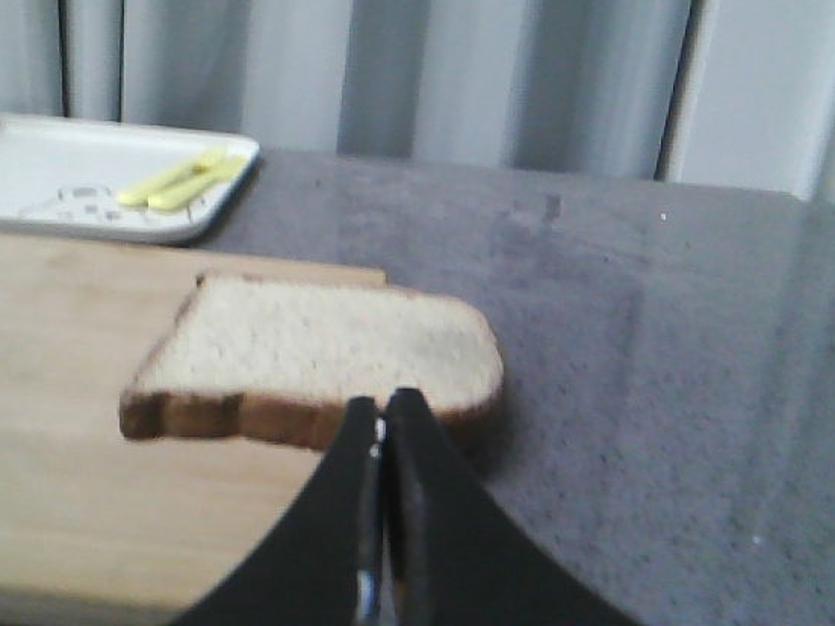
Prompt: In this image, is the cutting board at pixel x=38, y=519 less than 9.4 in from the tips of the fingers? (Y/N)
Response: Y

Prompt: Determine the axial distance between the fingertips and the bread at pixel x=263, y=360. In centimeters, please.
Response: 15.3 cm

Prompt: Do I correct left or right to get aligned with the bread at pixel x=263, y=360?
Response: Left

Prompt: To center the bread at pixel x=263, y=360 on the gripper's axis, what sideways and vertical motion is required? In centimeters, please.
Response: 4.8 cm to the left, then 7.0 cm down

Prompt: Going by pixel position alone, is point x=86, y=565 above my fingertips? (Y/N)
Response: N

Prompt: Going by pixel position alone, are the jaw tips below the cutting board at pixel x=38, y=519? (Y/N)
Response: N

